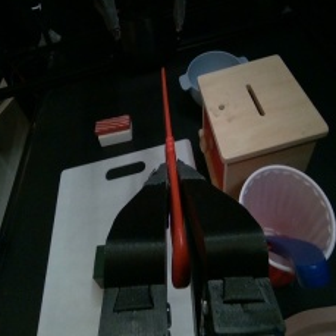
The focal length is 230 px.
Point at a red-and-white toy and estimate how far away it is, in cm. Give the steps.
Pixel: (113, 128)
Opposite edges: (96, 135), (131, 127)
Size in the image = sqrt((131 - 96)**2 + (135 - 127)**2) = 36 px
Physical size ~ 7.4 cm
Distance = focal length * physical size / size in the image = 230 * 7.4 / 36 = 47.3 cm
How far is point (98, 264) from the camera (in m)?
0.34
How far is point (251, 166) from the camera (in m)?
0.32
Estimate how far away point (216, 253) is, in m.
0.06
